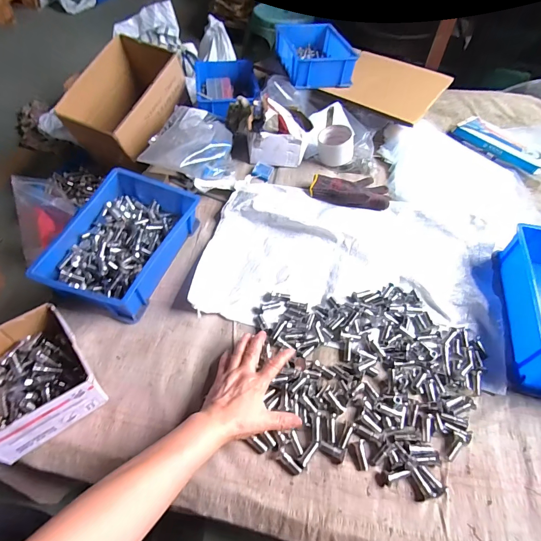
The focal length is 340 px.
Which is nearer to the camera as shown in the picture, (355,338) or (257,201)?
(355,338)

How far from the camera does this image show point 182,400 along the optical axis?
48.8 centimetres

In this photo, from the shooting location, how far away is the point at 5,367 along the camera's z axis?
1.506 ft

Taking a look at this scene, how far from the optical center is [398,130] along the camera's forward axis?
0.888 m

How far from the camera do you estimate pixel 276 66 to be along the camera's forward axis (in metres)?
0.972

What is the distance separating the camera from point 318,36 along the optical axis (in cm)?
102.2

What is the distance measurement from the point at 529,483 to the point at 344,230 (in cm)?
47.1

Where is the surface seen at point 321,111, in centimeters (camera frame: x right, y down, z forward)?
(13.4, -41.5, 87.9)

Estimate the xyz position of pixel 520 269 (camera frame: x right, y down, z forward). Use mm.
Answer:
(433, -2, 585)

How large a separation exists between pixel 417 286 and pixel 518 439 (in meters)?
0.267

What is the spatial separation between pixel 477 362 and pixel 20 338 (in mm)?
682

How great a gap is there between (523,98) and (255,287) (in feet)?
3.715

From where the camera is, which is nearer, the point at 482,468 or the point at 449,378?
the point at 482,468

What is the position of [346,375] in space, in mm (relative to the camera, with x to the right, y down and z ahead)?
(114, 157, 504)

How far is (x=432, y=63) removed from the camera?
1.178 metres

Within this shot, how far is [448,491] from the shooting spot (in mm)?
433

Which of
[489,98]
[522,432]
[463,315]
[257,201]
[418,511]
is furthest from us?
[489,98]

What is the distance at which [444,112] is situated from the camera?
3.510ft

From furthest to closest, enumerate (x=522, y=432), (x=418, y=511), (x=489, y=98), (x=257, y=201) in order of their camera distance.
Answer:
(x=489, y=98) > (x=257, y=201) > (x=522, y=432) > (x=418, y=511)

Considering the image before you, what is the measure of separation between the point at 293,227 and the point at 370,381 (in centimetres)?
33.0

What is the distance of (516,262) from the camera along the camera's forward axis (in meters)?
0.600

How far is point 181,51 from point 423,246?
1.121 metres
